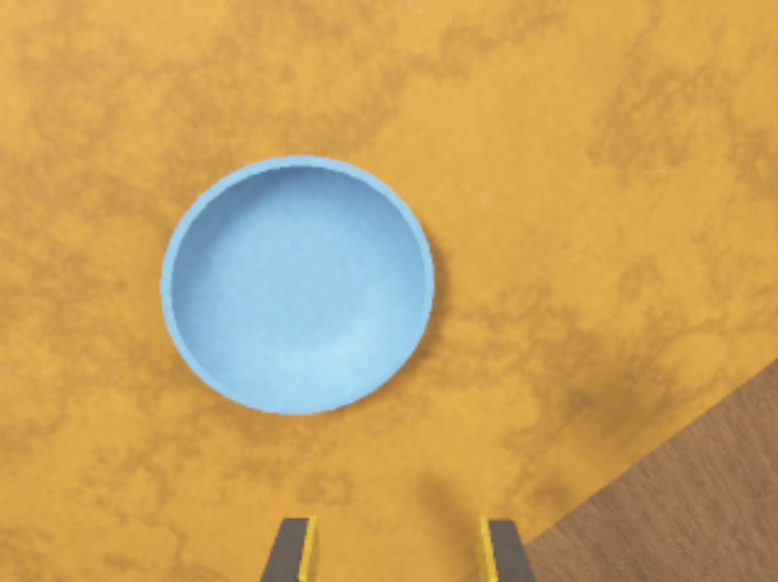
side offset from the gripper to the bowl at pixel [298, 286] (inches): left by 1.5
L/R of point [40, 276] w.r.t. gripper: left
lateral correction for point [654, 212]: right
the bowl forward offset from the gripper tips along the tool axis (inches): 3.8
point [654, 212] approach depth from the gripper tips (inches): 5.4
